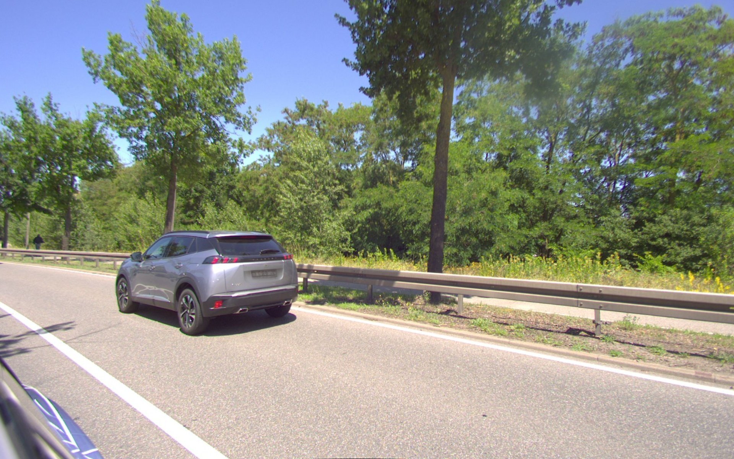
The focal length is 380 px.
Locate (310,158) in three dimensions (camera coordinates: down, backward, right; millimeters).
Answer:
(-3717, -20883, -2774)

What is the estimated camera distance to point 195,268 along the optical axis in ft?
17.7

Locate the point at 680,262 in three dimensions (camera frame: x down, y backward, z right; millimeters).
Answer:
(1186, -13455, 11264)

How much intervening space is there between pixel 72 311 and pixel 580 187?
18.3m

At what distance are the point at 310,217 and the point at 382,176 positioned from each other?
6882 millimetres

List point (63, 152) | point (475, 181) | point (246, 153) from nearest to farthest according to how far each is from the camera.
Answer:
point (246, 153), point (475, 181), point (63, 152)

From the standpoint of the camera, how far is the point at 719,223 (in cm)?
1330

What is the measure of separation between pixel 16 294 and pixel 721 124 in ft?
78.2

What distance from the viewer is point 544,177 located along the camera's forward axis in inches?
725

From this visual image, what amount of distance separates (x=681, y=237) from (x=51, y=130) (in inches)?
1155

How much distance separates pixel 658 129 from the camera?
17650 millimetres

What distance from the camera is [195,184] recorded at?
1800 centimetres

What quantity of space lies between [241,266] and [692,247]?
1591 cm

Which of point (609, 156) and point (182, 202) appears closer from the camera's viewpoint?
point (609, 156)

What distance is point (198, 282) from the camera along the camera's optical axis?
5.22 meters

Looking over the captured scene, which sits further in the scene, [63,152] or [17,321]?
[63,152]

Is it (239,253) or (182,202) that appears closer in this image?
(239,253)

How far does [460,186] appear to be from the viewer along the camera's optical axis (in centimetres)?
1707

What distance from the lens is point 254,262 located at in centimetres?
475

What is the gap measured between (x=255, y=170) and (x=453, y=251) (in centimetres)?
2248

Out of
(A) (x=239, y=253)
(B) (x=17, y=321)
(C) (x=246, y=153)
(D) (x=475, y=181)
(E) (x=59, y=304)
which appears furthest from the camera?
(D) (x=475, y=181)

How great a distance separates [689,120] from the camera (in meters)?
14.7

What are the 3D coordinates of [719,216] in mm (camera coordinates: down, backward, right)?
(-389, -13198, 12382)
